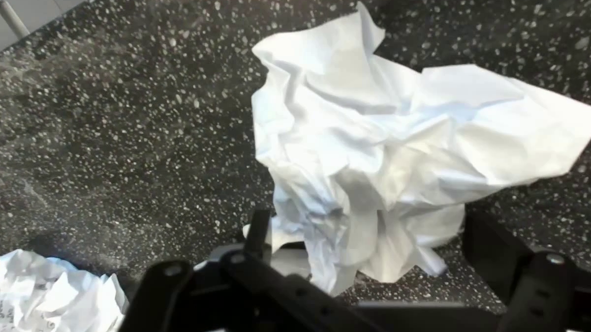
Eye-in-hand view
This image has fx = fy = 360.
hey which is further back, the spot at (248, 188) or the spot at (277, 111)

the spot at (248, 188)

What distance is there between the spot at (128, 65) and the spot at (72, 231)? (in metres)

0.16 meters

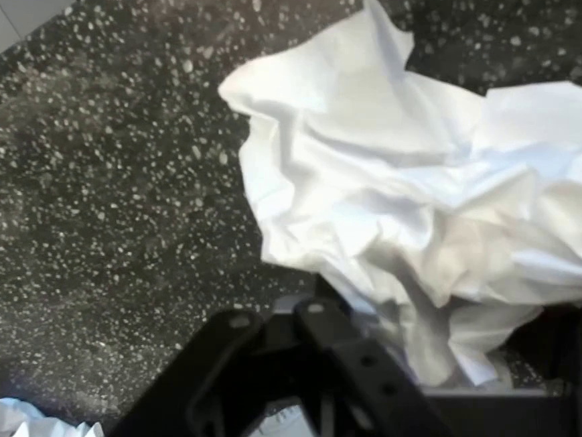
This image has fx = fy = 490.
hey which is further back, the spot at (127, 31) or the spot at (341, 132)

the spot at (127, 31)

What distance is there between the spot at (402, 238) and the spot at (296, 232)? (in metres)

0.03 meters

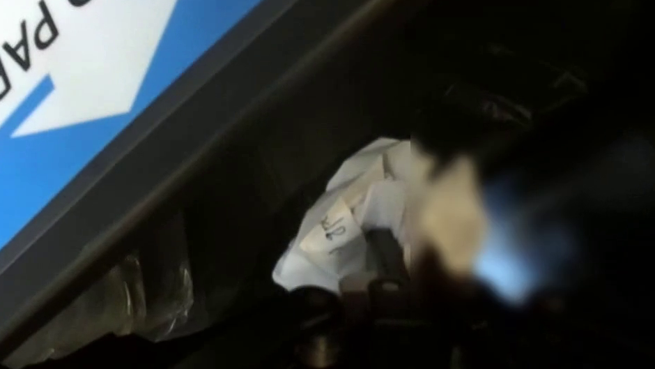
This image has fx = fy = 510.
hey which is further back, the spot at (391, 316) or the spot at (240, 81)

the spot at (240, 81)

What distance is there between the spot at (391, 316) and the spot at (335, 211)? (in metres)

0.06 meters

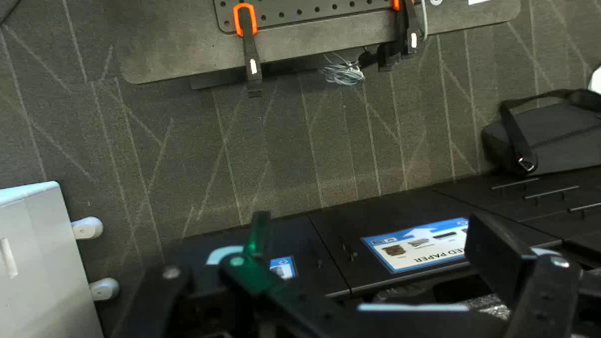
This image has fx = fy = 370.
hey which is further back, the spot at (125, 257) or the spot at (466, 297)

the spot at (125, 257)

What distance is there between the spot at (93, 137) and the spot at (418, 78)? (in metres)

1.16 meters

